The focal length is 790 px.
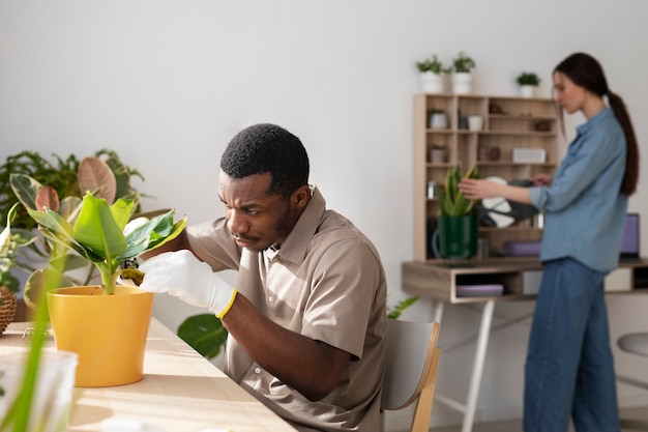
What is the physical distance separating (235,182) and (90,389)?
47 centimetres

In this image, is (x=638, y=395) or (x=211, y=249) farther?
(x=638, y=395)

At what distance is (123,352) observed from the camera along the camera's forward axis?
113cm

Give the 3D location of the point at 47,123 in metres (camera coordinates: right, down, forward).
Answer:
(-1.05, -0.35, 2.99)

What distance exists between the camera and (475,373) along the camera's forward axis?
10.7 feet

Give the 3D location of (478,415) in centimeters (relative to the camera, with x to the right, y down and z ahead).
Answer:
(73, 94, 372)

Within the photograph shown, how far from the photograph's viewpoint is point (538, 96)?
379 cm

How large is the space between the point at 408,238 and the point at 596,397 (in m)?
1.04

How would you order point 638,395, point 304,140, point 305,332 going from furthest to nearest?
point 638,395, point 304,140, point 305,332

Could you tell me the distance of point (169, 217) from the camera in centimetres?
120

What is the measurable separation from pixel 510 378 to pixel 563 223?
1.08 meters

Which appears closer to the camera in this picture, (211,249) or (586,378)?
(211,249)

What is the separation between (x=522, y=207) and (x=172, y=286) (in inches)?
102

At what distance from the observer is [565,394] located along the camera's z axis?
9.93 feet

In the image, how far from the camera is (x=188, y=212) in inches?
126

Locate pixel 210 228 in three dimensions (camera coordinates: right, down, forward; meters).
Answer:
(-0.26, 0.03, 1.85)

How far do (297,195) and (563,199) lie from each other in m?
1.78

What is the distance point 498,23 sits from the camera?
3729mm

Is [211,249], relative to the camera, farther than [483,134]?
No

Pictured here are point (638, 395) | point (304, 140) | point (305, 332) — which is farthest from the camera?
point (638, 395)

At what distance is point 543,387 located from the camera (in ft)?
9.96

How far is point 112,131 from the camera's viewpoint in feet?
10.1

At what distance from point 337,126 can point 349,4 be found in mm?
531
